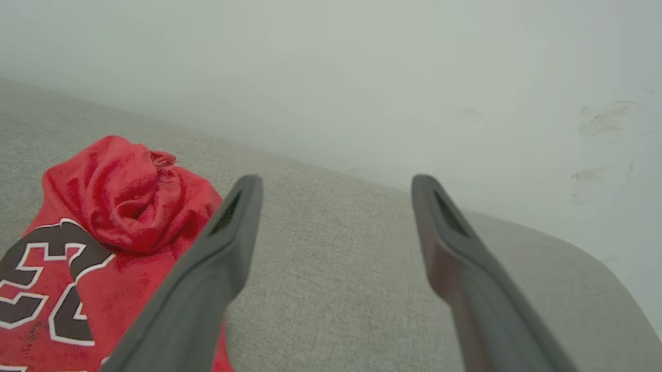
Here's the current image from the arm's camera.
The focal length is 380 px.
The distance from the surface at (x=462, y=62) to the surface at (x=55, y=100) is 55.6 cm.
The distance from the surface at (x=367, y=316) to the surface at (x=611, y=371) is 21.1 cm.
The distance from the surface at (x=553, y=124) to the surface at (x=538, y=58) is 10.5 cm.
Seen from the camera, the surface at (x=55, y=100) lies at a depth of 47.5 cm.
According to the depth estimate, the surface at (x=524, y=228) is 47.3 cm from the camera.
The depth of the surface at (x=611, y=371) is 30.5 cm.
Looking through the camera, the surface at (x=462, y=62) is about 52.9 cm away.
